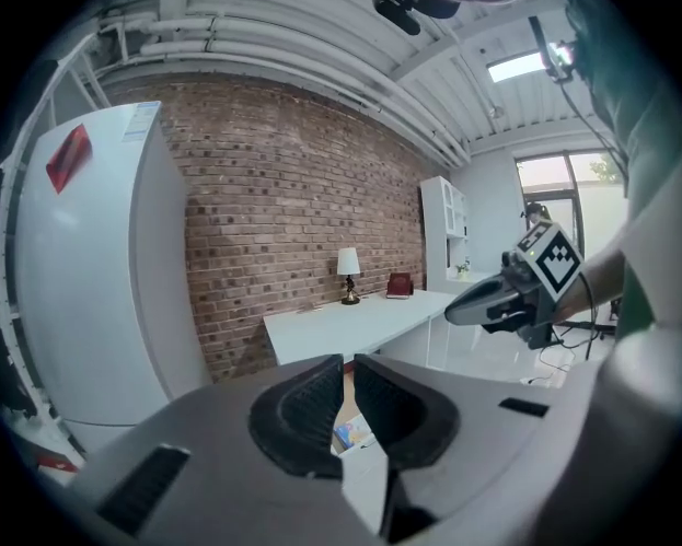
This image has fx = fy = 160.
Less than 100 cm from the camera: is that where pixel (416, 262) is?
no

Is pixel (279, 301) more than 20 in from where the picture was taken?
yes

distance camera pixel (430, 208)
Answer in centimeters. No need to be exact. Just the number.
162

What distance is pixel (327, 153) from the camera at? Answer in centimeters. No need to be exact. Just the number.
110

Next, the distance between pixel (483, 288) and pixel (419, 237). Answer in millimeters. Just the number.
1771

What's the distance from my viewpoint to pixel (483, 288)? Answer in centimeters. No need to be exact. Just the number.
21

